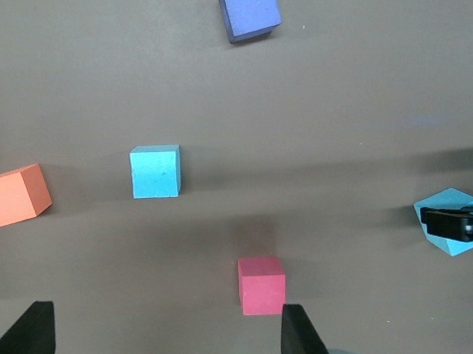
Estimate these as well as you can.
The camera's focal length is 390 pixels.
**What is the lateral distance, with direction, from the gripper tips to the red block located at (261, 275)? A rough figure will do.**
10 centimetres right

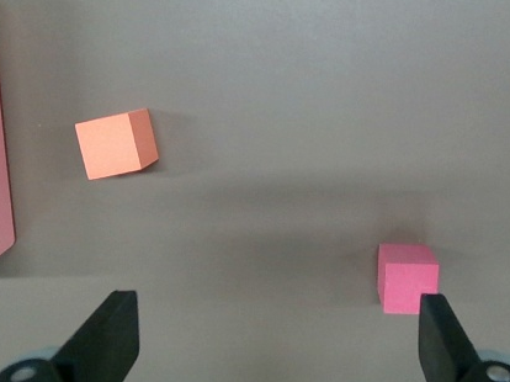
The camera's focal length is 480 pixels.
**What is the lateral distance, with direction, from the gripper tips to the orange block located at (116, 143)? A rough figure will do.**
20 centimetres left

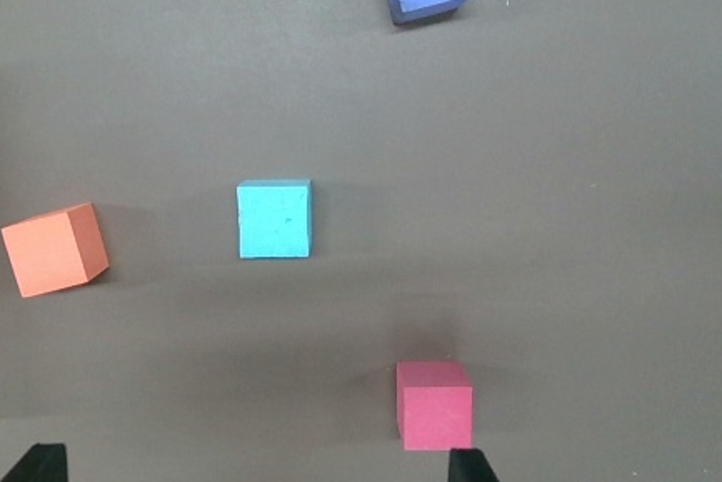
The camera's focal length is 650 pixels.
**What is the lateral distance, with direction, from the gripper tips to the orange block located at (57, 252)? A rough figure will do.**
19 centimetres left

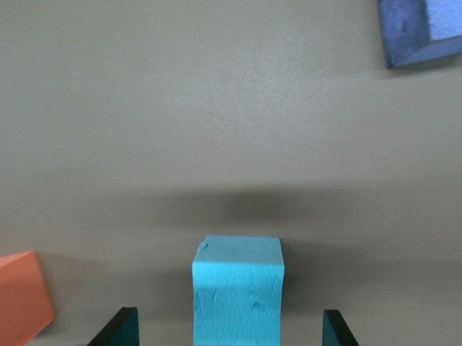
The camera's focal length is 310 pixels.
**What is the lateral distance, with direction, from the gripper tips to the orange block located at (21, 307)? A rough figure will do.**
16 centimetres left

